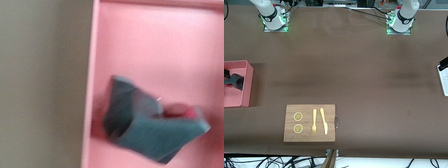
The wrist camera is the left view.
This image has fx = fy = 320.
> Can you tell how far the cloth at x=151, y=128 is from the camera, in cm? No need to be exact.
It's 41 centimeters away.
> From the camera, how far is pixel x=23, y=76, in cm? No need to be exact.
Maybe 47 centimeters.
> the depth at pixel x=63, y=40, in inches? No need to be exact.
About 18 inches from the camera.
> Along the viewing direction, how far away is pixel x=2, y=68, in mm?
Pixel x=2, y=68 sits about 463 millimeters away.
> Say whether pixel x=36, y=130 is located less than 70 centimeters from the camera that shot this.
Yes
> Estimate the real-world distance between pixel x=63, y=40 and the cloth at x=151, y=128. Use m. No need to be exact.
About 0.18 meters.
